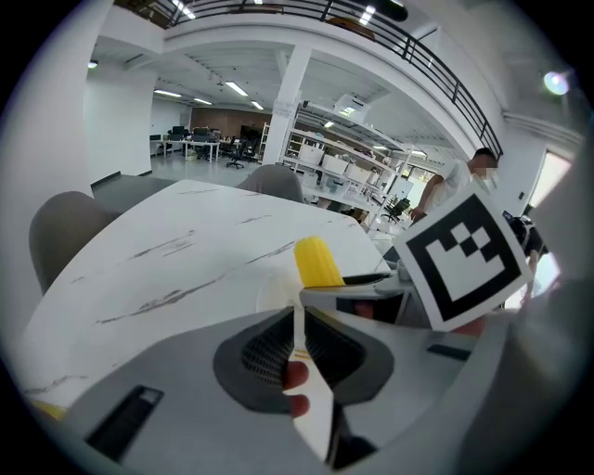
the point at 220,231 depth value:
26.7 centimeters
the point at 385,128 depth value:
303.2 centimeters
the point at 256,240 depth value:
27.7 centimeters
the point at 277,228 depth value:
33.3 centimeters
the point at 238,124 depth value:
453.5 centimeters
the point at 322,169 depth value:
194.0 centimeters
